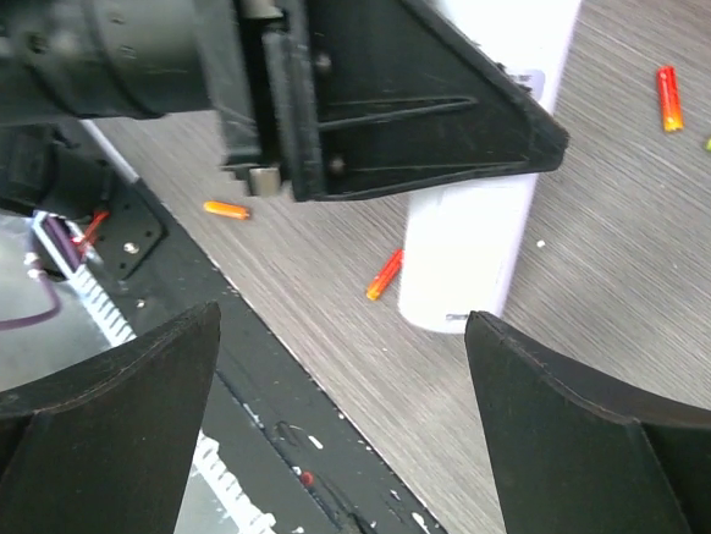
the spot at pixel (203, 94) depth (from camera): 0.14 metres.
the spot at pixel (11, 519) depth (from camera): 0.06 metres.
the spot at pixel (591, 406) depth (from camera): 0.07 metres.
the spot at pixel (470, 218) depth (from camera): 0.17 metres.
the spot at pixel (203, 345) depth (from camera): 0.13 metres.
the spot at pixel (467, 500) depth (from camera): 0.33 metres.
